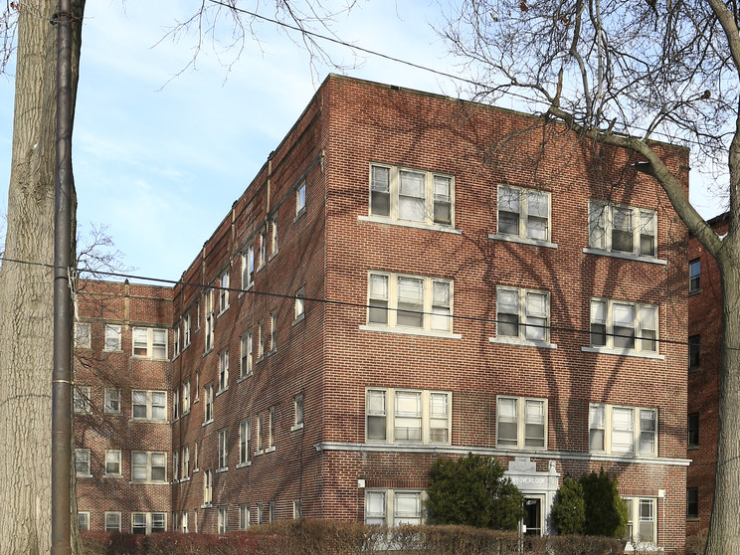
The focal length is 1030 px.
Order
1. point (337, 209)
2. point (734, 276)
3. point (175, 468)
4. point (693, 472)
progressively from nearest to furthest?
1. point (734, 276)
2. point (337, 209)
3. point (693, 472)
4. point (175, 468)

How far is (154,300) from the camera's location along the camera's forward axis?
53346 millimetres

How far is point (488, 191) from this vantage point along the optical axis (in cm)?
3156

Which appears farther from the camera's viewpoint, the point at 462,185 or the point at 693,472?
the point at 693,472

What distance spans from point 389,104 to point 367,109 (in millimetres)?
757

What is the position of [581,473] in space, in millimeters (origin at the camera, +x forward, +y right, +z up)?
(31359, 6420, -5970)

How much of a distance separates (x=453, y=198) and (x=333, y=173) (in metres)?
3.90

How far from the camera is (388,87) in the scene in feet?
100

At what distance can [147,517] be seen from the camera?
50.8m

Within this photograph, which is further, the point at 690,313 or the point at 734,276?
the point at 690,313

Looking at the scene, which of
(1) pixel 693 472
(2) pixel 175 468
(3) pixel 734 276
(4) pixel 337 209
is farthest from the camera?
(2) pixel 175 468

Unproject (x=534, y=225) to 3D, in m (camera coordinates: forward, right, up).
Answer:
(32.30, 5.14, 1.63)

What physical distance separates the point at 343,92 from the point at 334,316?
6.52 meters

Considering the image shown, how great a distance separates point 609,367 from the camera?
32517 mm

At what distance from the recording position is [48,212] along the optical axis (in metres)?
14.4

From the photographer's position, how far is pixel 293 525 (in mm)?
23195

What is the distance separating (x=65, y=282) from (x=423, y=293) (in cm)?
1875

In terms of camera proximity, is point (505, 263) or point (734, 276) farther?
point (505, 263)

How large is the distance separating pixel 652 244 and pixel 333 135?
464 inches

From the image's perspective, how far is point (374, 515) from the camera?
28569 mm

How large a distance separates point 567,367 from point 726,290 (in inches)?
401

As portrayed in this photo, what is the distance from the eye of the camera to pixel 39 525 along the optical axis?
44.9 feet

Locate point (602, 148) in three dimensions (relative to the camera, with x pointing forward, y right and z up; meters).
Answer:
(33.29, 7.45, 4.13)
